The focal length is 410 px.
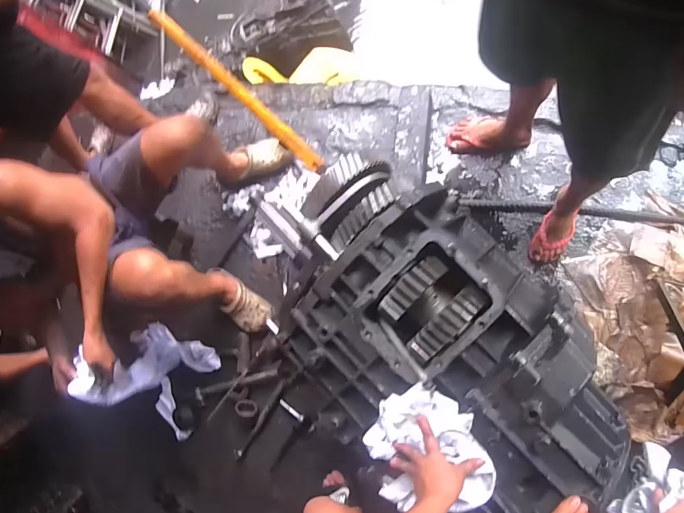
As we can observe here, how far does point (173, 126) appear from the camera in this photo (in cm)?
80.2

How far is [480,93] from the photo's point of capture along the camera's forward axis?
1173 millimetres

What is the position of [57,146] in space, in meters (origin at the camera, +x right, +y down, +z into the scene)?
(-1.102, -0.431, 1.242)

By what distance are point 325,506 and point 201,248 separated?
0.930 metres

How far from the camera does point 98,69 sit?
87.6cm

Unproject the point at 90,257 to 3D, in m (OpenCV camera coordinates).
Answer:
(-0.520, -0.007, 0.725)

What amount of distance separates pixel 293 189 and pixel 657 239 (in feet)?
3.758

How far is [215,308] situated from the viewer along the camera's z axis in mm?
1232

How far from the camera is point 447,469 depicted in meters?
0.541

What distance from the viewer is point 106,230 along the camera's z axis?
0.775 meters

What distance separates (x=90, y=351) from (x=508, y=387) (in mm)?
812

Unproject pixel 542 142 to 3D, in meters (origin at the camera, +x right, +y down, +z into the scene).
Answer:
(0.601, -0.363, 1.114)

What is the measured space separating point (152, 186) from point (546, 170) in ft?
3.582

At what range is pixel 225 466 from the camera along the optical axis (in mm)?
1172

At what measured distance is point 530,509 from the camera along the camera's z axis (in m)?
0.557

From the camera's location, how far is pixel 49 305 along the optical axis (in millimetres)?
1211
